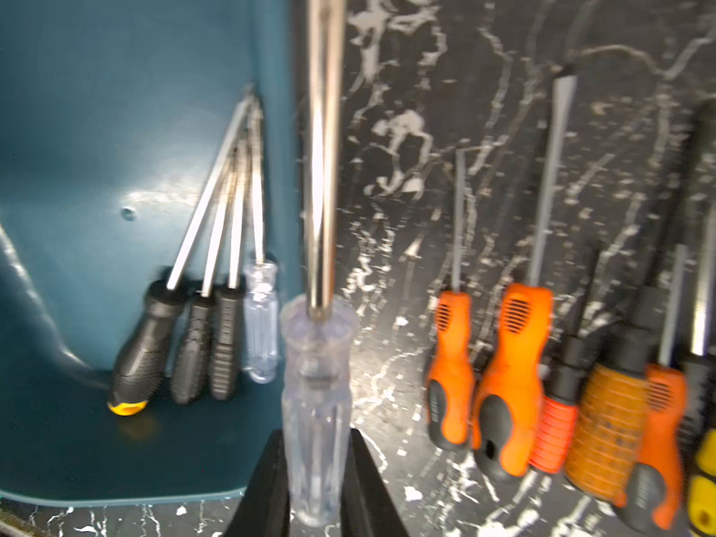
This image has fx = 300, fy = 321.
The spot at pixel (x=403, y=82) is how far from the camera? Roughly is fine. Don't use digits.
sixteen centimetres
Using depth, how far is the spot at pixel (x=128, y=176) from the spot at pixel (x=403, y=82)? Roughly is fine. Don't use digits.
fifteen centimetres
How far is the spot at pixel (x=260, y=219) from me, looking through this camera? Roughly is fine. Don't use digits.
fifteen centimetres
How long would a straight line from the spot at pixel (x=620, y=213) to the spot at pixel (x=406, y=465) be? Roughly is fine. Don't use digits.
eighteen centimetres
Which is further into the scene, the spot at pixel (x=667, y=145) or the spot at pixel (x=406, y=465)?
the spot at pixel (x=406, y=465)
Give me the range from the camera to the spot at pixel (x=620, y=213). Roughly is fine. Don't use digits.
seventeen centimetres
